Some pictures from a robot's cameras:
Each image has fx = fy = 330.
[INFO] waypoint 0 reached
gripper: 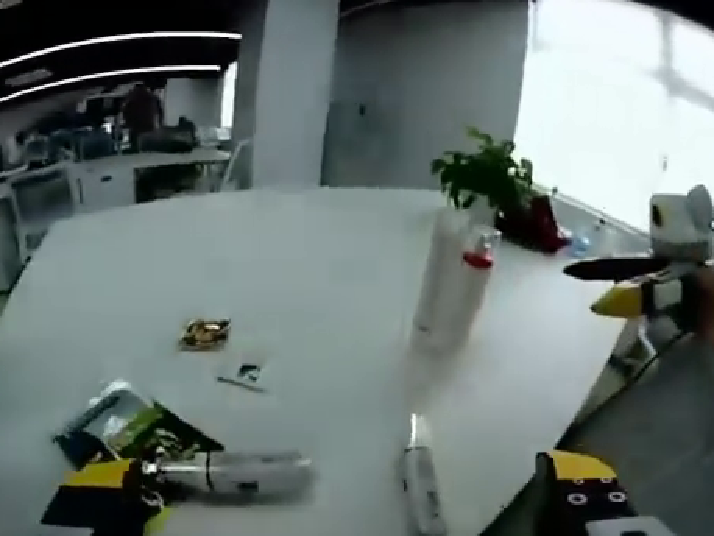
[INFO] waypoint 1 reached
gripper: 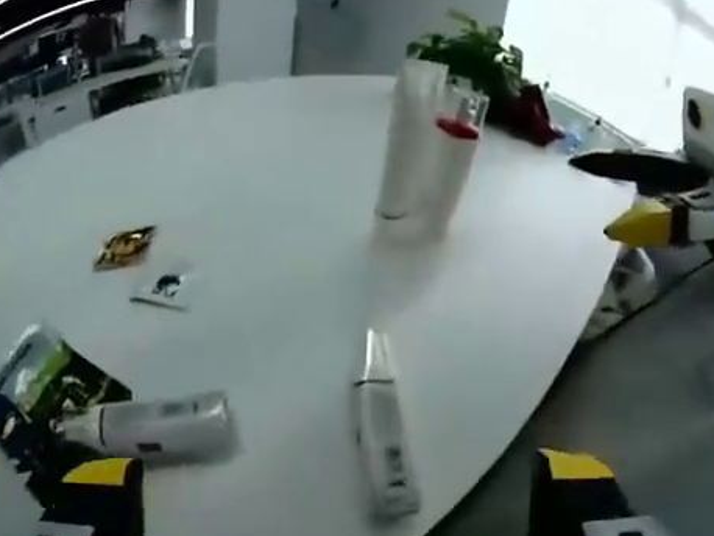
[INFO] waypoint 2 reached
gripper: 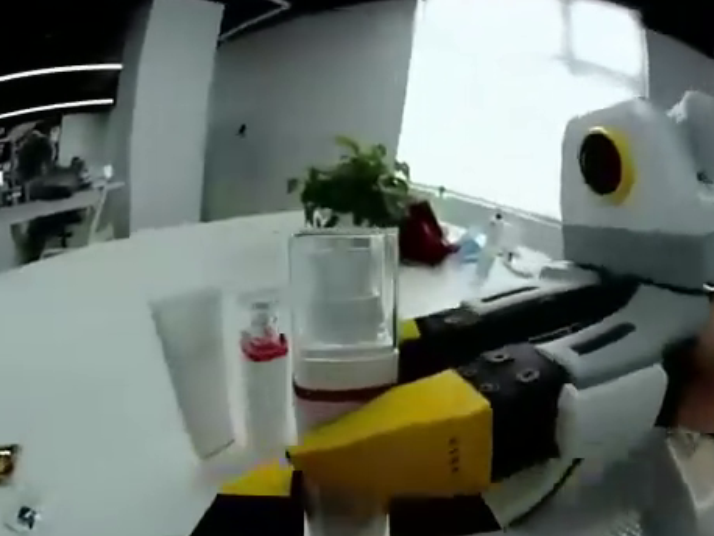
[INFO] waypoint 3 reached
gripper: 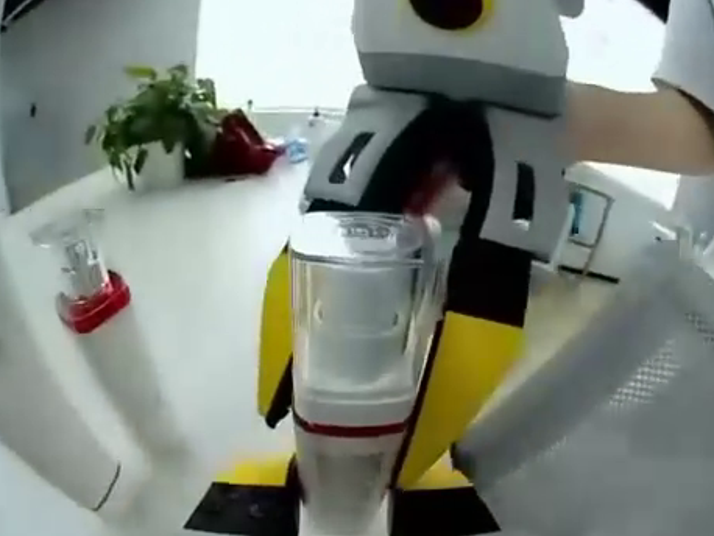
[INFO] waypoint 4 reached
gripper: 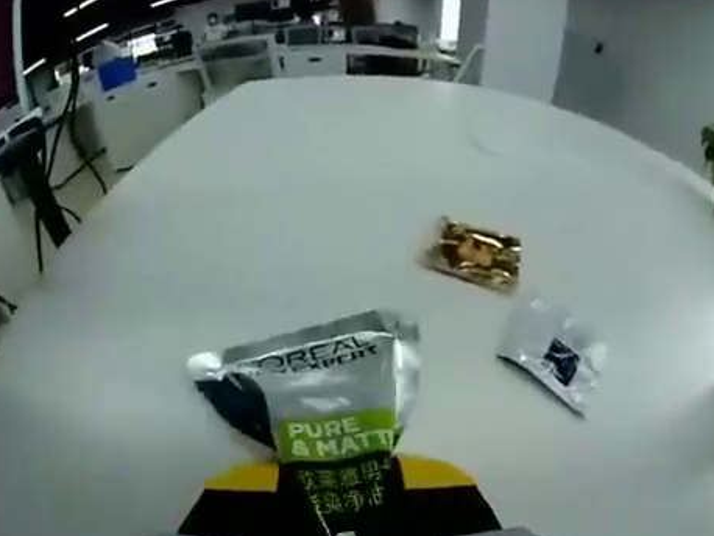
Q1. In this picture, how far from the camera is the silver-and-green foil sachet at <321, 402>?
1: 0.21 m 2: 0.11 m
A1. 2: 0.11 m

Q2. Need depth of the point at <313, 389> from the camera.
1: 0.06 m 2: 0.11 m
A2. 2: 0.11 m

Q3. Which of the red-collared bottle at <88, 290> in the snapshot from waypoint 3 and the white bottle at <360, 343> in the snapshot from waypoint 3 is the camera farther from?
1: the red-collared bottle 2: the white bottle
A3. 1: the red-collared bottle

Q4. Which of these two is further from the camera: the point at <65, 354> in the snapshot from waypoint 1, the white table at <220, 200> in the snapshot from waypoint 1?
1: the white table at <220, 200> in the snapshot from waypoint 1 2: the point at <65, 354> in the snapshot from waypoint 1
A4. 1: the white table at <220, 200> in the snapshot from waypoint 1

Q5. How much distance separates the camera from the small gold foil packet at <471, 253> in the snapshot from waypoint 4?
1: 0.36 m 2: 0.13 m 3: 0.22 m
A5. 3: 0.22 m

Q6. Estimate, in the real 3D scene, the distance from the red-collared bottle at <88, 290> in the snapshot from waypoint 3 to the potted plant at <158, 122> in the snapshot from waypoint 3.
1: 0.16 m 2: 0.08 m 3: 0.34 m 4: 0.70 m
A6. 4: 0.70 m

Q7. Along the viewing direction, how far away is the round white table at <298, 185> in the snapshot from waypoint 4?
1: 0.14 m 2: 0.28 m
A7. 2: 0.28 m

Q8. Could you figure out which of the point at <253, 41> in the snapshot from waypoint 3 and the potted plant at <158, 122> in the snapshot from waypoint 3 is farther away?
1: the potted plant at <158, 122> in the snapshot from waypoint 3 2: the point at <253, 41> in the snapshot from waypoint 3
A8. 2: the point at <253, 41> in the snapshot from waypoint 3

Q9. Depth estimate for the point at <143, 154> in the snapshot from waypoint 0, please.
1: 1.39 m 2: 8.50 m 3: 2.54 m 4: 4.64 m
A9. 3: 2.54 m

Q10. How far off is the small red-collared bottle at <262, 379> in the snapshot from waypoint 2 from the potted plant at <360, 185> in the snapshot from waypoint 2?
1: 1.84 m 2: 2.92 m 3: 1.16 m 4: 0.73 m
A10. 4: 0.73 m

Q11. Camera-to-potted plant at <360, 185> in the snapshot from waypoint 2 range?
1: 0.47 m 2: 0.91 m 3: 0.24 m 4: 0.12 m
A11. 2: 0.91 m

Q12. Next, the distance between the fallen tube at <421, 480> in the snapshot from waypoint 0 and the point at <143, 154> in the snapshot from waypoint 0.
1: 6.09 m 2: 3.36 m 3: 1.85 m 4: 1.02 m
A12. 2: 3.36 m

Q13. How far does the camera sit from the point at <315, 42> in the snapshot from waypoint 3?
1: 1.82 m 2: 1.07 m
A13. 1: 1.82 m

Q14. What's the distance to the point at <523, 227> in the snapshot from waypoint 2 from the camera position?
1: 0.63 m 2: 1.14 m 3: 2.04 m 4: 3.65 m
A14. 3: 2.04 m

